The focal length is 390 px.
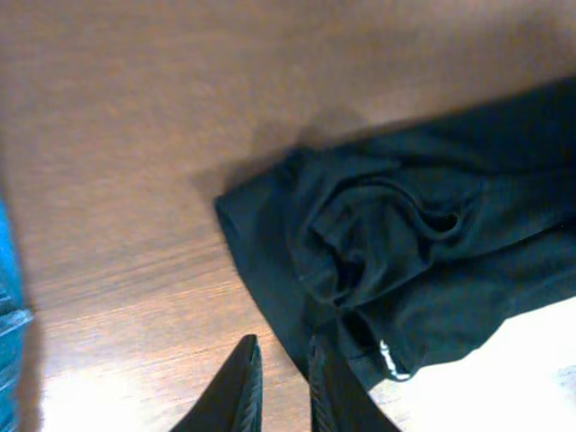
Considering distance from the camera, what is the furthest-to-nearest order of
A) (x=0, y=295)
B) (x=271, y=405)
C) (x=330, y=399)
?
1. (x=271, y=405)
2. (x=0, y=295)
3. (x=330, y=399)

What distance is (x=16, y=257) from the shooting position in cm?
30.4

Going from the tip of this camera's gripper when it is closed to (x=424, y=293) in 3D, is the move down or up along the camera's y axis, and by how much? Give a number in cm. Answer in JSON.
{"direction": "down", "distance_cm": 3.0}

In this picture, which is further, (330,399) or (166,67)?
(166,67)

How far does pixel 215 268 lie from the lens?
1.075ft

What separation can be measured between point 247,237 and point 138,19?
0.625 feet

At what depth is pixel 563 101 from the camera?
1.150ft

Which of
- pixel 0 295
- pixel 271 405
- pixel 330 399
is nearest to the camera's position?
pixel 330 399

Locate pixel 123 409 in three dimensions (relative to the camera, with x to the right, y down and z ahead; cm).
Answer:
(-14.0, 16.5, 32.9)

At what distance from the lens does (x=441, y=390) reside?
1.196 ft

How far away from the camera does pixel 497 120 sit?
1.131 ft

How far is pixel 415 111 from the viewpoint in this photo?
336mm

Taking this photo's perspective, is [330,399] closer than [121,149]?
Yes

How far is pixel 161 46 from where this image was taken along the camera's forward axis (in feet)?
1.00

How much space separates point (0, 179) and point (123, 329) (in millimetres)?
152

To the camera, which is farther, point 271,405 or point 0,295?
point 271,405

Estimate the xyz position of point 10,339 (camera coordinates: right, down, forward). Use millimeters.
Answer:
(-211, 93, 293)

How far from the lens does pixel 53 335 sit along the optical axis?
316 millimetres

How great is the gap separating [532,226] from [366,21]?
9.00 inches

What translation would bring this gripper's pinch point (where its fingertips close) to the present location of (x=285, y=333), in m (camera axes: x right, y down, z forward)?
(-0.002, 0.067, 0.241)

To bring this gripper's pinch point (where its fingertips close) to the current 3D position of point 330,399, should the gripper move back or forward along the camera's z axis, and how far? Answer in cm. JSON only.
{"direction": "back", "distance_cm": 2.7}

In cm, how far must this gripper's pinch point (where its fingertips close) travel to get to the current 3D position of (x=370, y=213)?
23.1

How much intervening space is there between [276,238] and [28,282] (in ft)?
0.66

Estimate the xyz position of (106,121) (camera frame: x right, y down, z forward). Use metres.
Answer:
(-0.143, -0.074, 0.306)

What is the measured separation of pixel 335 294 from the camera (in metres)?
0.31

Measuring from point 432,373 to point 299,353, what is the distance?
0.428 ft

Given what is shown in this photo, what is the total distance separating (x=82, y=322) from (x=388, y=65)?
0.33m
